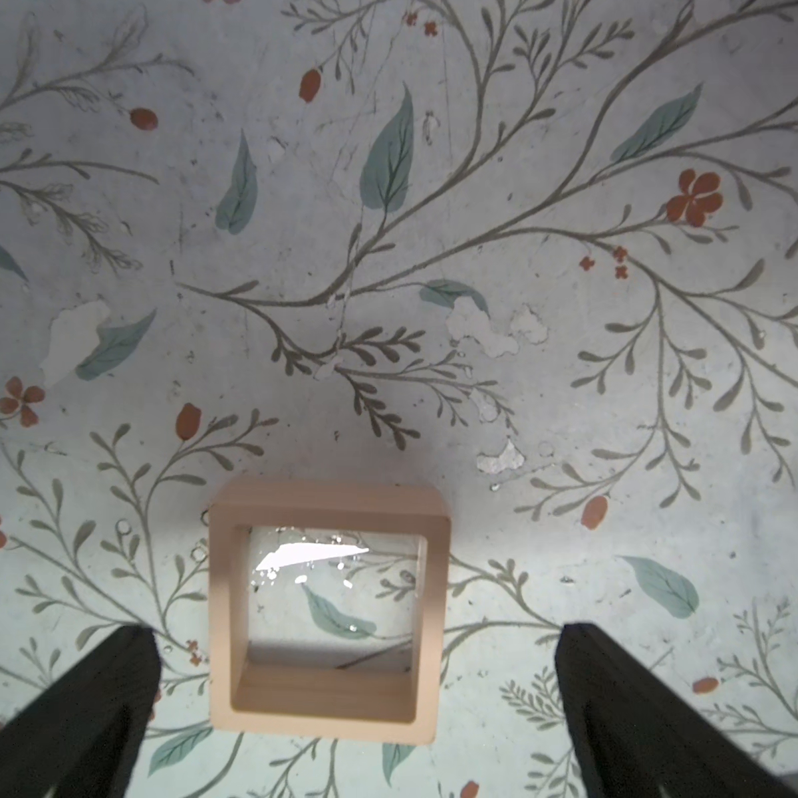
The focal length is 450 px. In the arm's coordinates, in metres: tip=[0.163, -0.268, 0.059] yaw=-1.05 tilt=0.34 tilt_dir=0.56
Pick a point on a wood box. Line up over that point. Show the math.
Wood box: at (324, 612)
Spot straight below the gripper: (371, 538)
Offset right in the picture ~ -0.015 m
Offset up in the picture ~ -0.025 m
Picture right, in the arm's axes = (cos(yaw), sin(yaw)) = (cos(-1.05), sin(-1.05)) = (0.498, -0.867)
Picture up, in the arm's axes = (-sin(yaw), cos(yaw)) = (0.867, 0.498)
Move = offset right * picture right + offset up * picture up = -0.015 * (0.498, -0.867) + (-0.025) * (0.867, 0.498) = (-0.029, 0.001) m
New position = tip + move = (0.163, -0.268) + (-0.029, 0.001) = (0.134, -0.267) m
Length of the move = sqrt((-0.029)**2 + 0.001**2) = 0.029 m
Lined up before moving (within 0.02 m)? 0.029 >= 0.02, so no
